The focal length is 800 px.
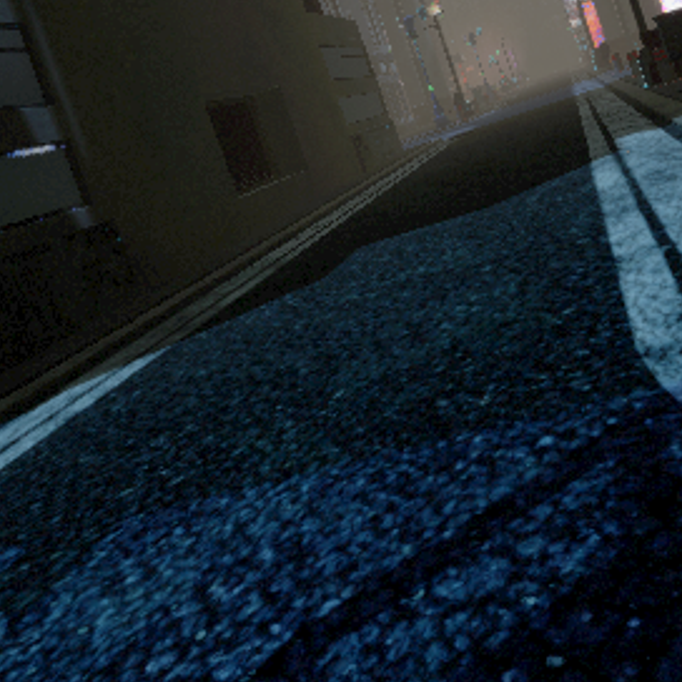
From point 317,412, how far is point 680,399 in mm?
1340

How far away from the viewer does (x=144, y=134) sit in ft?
29.4

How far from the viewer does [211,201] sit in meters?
10.1

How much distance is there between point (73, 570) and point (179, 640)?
0.70 metres

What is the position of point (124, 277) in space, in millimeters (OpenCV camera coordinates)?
(-2055, -672, 7955)

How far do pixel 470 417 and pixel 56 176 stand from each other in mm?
6231

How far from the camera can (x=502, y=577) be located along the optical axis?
1.63 m

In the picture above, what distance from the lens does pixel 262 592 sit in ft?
6.38

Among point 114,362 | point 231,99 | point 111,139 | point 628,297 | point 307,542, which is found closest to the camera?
point 307,542

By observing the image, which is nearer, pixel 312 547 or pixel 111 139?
pixel 312 547

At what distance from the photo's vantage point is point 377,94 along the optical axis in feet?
63.7

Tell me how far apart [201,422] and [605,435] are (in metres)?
1.84

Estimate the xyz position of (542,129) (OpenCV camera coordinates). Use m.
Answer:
(3.08, -3.23, 11.66)

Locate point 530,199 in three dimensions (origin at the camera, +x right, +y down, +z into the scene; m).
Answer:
(1.40, -1.05, 5.74)

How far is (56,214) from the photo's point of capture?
746cm

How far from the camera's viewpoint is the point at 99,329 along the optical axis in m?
6.86

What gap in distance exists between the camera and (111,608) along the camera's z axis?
217 centimetres

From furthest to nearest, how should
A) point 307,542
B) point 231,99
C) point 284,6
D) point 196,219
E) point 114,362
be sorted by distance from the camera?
point 284,6
point 231,99
point 196,219
point 114,362
point 307,542

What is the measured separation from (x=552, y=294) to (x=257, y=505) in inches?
59.4

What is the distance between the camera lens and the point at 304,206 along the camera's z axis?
40.8 ft

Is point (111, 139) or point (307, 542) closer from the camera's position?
point (307, 542)

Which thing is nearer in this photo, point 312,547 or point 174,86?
point 312,547

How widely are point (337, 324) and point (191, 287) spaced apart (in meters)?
3.84
